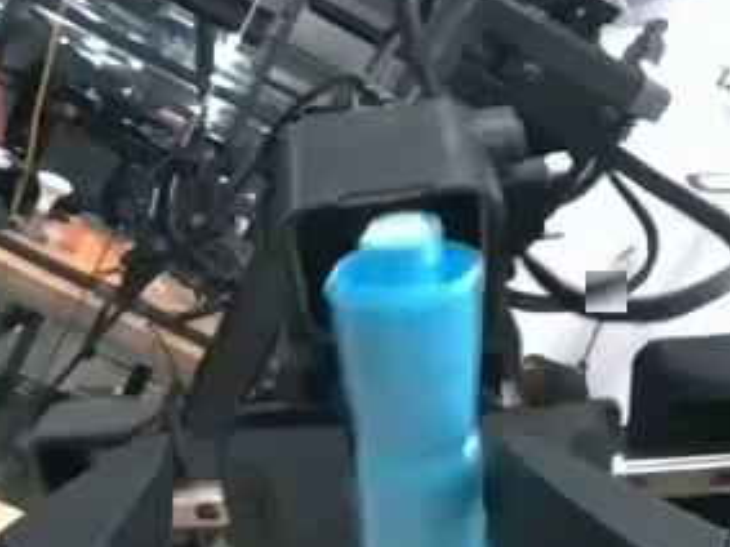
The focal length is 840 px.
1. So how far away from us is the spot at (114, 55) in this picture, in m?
~4.238 metres
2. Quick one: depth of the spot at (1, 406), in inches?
~102.6 inches
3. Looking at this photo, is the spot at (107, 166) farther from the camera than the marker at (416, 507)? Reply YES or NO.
YES
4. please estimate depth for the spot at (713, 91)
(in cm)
~411.7 centimetres
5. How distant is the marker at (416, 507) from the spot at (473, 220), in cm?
~9.0 centimetres
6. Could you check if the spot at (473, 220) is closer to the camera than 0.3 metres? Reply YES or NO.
YES
